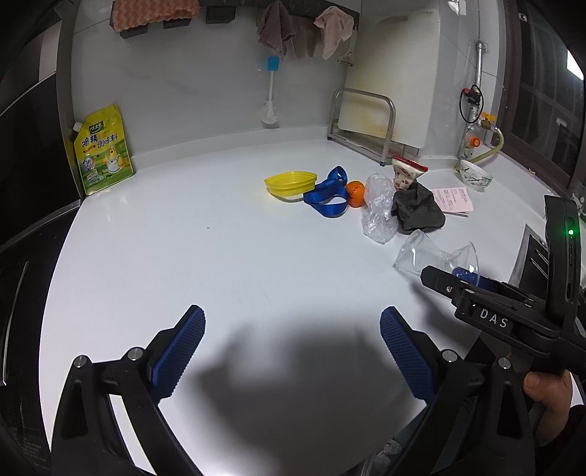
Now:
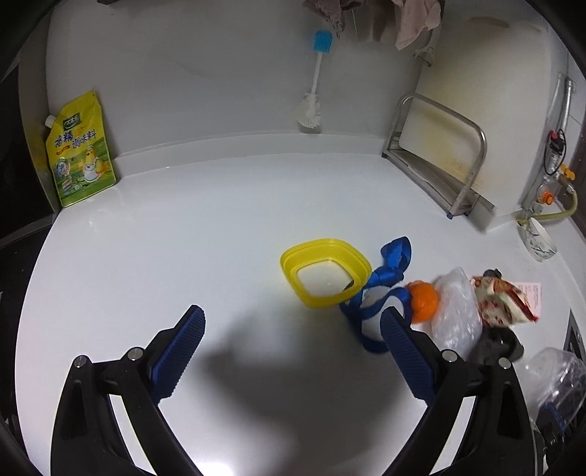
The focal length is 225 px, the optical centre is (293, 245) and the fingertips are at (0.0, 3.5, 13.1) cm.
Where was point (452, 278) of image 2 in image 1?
[372, 176]
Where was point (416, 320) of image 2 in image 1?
[354, 204]
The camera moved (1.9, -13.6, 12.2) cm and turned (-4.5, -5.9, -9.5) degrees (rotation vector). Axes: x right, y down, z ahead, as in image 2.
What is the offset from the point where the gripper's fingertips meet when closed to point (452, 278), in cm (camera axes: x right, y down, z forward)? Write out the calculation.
Same point in image 1: (372, 176)
Lens distortion: too large to triangulate
Estimated depth ≈ 17.1 cm
Right of the camera ≈ 15.0 cm
Down from the camera ≈ 3.1 cm
Offset = (right, down, depth) − fingertips = (15.0, 3.1, 17.1) − (0.0, 3.5, 13.1) = (15.0, -0.4, 4.0) cm
If I closed now, would that point be between the fingertips? no
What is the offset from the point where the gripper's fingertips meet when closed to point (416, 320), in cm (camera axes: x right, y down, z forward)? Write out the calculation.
Same point in image 1: (354, 204)
Lens distortion: too large to triangulate
Estimated depth ≈ 17.5 cm
Right of the camera ≈ 11.3 cm
Down from the camera ≈ 6.8 cm
Offset = (right, down, depth) − fingertips = (11.3, 6.8, 17.5) − (0.0, 3.5, 13.1) = (11.3, 3.3, 4.4) cm
If I closed now, would that point be between the fingertips? no
